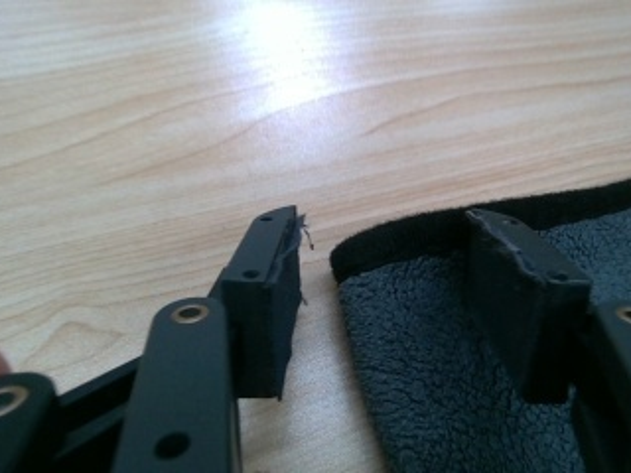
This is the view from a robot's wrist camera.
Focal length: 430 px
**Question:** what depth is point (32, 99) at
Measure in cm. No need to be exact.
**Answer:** Its depth is about 15 cm.

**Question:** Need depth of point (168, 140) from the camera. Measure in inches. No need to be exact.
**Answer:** Its depth is about 6 in.

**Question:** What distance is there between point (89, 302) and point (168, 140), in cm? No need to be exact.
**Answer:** ~6 cm

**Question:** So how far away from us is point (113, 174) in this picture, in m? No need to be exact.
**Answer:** 0.13 m, roughly.

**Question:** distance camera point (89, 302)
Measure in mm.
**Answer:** Depth: 113 mm.

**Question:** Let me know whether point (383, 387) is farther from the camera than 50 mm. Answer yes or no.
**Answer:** yes

